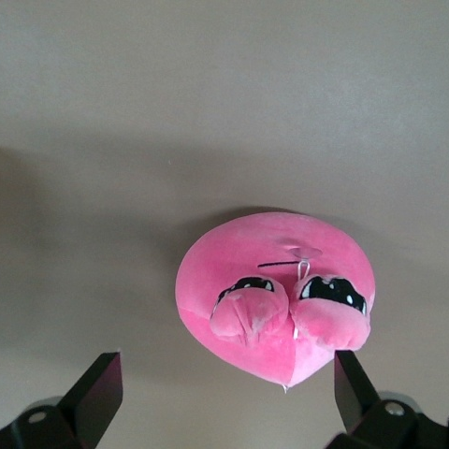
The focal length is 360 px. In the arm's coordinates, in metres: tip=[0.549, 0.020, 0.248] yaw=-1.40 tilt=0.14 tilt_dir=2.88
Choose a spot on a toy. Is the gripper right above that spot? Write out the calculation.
Toy: pixel (273, 290)
Spot straight below the gripper: (241, 288)
Offset right in the picture ≈ 0.021 m
Offset up in the picture ≈ -0.002 m
Picture right, in the arm's axes = (cos(yaw), sin(yaw)) = (cos(-1.40), sin(-1.40)) = (0.170, -0.985)
Picture up, in the arm's axes = (-sin(yaw), cos(yaw)) = (0.985, 0.170)
Move = offset right × picture right + offset up × picture up = 0.021 × (0.170, -0.985) + (-0.002) × (0.985, 0.170) = (0.002, -0.021) m
New position = tip + move = (0.549, 0.020) + (0.002, -0.021) = (0.551, -0.001) m
Distance to move = √(0.002² + (-0.021)²) = 0.021 m
Lined up (within 0.02 m)? 0.021 ≥ 0.02, so no
